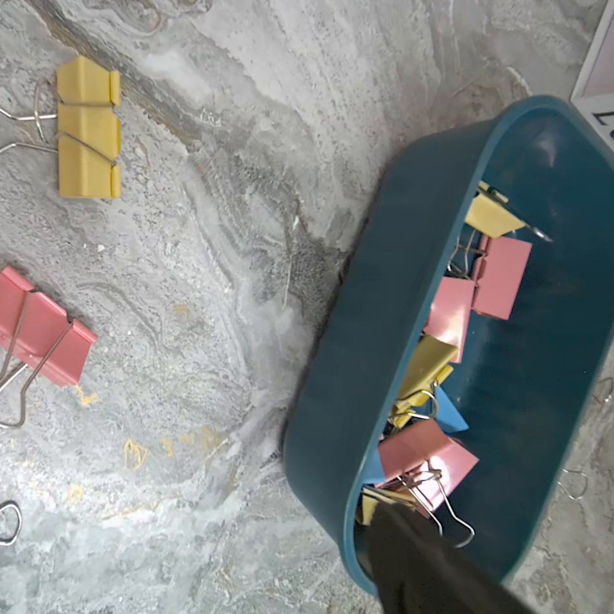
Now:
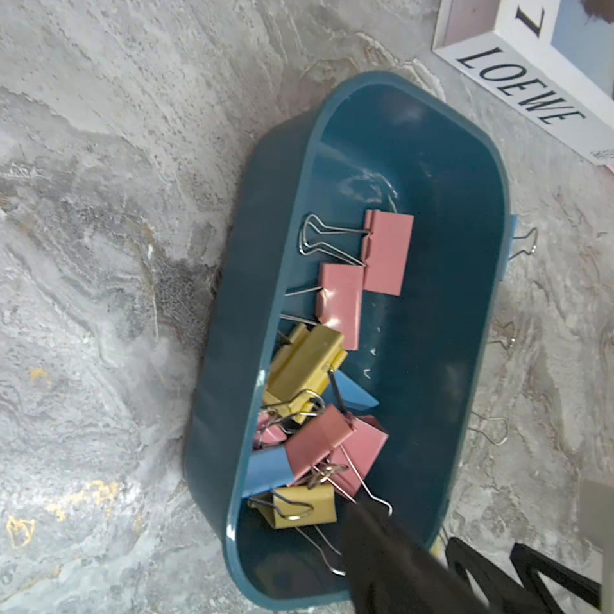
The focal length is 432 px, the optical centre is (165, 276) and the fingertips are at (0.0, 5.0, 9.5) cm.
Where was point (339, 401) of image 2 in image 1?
[434, 416]
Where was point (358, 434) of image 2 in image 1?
[453, 451]
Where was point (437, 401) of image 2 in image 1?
[528, 443]
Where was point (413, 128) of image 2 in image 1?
[549, 163]
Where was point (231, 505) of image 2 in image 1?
[354, 484]
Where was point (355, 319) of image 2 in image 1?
[460, 338]
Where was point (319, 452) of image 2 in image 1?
[413, 460]
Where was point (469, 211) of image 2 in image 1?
[592, 256]
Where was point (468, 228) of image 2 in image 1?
[588, 273]
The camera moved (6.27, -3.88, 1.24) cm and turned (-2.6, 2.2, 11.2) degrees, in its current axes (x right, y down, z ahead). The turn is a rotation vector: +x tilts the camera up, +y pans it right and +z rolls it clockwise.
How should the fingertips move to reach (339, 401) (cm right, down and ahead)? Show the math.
In image 1: (434, 416)
Lens distortion: small
Corrected for the turn = (434, 416) rotated by (2.6, -2.2, -11.2) degrees = (428, 341)
Shift in x = 428 − 339 = 89 px
Pixels from centre = 428 − 165 = 263 px
Depth = (focal length × move right − pixels from centre × move ahead) / shift = (432 × 6.27 − 263 × 1.24) / 89 = (2708.64 − 326.12) / 89 = 2382.52 / 89 = 26.8 cm
Right of the camera ≈ 10.8 cm
Down from the camera ≈ 7.3 cm
Offset = (right, down, depth) − fingertips = (10.8, 7.3, 26.8) − (0.0, 5.0, 9.5) = (10.8, 2.3, 17.3) cm
If I closed now, would that point be between the fingertips? no
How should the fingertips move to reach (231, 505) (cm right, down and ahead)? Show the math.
In image 1: (354, 484)
Lens distortion: small
Corrected for the turn = (354, 484) rotated by (2.6, -2.2, -11.2) degrees = (365, 420)
Shift in x = 365 − 231 = 134 px
Pixels from centre = 365 − 165 = 200 px
Depth = (focal length × move right − pixels from centre × move ahead) / shift = (432 × 6.27 − 200 × 1.24) / 134 = (2708.64 − 248) / 134 = 2460.64 / 134 = 18.4 cm
Right of the camera ≈ 2.8 cm
Down from the camera ≈ 9.1 cm
Offset = (right, down, depth) − fingertips = (2.8, 9.1, 18.4) − (0.0, 5.0, 9.5) = (2.8, 4.1, 8.9) cm
If I closed now, would that point be between the fingertips? no
